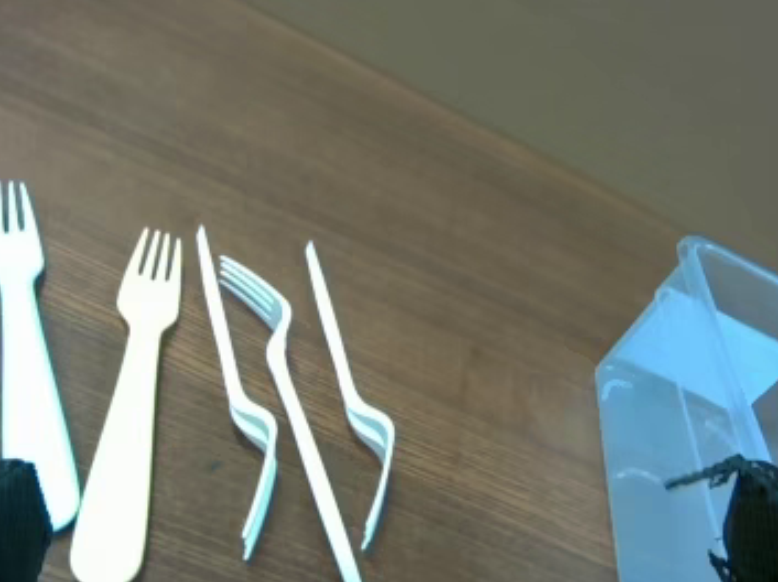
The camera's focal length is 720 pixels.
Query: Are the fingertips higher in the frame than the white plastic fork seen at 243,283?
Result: No.
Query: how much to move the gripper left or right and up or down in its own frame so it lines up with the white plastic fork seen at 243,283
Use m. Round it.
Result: Move the gripper 0.07 meters left and 0.10 meters down.
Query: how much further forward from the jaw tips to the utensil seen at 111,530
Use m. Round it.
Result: 0.10 meters from the fingertips.
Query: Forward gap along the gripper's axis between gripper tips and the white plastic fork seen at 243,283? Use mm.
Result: 231 millimeters.
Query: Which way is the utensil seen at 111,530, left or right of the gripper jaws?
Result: I'm going with left.
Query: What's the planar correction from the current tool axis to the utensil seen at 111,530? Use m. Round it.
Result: The in-plane displacement from the gripper axis to the utensil seen at 111,530 amounts to 0.09 meters left and 0.12 meters down.
